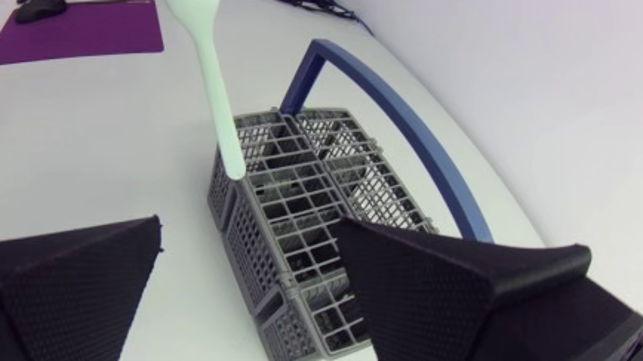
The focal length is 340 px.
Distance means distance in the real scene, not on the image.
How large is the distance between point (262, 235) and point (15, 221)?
274 mm

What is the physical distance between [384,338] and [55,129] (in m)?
0.45

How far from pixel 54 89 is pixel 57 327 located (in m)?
0.49

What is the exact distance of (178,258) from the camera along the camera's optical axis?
31.1 centimetres

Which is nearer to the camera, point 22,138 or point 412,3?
point 22,138

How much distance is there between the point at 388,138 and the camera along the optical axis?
1.884ft

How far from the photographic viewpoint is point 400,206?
302 mm

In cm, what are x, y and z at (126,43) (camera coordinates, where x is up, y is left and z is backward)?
(24.1, 34.0, -48.9)

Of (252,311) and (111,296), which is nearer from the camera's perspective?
(111,296)

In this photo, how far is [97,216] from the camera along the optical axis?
11.66 inches

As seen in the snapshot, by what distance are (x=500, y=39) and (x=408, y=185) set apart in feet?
1.26

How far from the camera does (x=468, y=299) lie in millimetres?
54

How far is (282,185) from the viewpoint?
10.37 inches

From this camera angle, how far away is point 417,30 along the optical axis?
76.1 cm

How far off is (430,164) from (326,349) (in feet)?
0.41

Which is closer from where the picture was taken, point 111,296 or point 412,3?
point 111,296

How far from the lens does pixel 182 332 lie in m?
0.27

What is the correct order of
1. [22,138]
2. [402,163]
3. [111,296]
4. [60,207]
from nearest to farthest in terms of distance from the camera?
1. [111,296]
2. [60,207]
3. [22,138]
4. [402,163]

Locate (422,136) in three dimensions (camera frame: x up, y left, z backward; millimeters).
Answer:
(24, -61, -193)

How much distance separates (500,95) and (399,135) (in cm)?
25.8

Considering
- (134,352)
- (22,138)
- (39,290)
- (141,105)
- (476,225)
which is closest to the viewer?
(39,290)

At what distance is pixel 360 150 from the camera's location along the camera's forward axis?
0.33 m

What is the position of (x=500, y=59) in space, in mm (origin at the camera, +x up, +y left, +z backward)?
(231, -384, -601)
